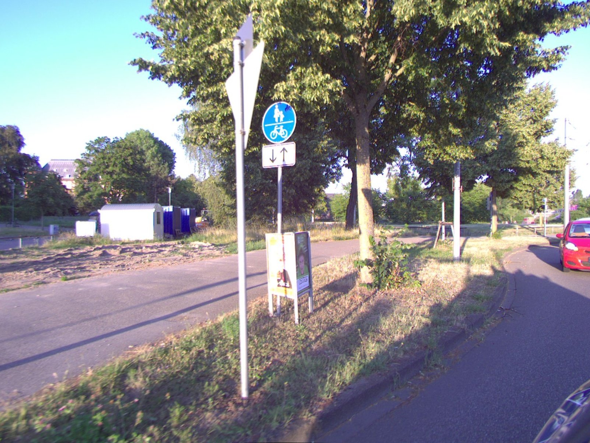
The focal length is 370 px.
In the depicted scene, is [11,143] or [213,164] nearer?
[213,164]

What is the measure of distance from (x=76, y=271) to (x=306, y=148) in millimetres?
12920

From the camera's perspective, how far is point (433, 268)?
10134 millimetres

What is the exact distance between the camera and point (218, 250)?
47.2ft

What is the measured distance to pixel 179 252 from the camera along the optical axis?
541 inches

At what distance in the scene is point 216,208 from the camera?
26.1m

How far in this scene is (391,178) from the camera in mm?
30592

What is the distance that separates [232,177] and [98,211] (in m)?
10.4

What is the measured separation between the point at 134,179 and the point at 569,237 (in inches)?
2684

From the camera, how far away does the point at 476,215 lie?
217 feet

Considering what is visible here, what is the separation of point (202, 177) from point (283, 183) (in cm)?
905

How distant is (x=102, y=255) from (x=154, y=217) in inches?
488

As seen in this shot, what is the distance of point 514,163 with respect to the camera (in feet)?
67.8

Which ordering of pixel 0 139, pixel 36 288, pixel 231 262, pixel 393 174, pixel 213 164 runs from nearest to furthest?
pixel 36 288
pixel 231 262
pixel 213 164
pixel 393 174
pixel 0 139

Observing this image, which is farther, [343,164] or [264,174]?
[264,174]

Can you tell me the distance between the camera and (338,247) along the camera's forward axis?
16.9m

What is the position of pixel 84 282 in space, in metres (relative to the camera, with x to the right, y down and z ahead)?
(-4.54, 1.26, 7.76)

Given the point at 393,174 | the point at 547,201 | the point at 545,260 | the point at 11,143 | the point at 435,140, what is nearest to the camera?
the point at 435,140

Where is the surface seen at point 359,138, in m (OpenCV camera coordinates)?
(1.37, -1.69, 7.86)

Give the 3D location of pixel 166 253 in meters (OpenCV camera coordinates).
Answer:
(-4.95, 1.16, 13.94)

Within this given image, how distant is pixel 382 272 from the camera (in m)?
7.48

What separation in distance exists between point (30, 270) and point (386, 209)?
225ft

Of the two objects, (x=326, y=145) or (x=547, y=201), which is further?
(x=547, y=201)
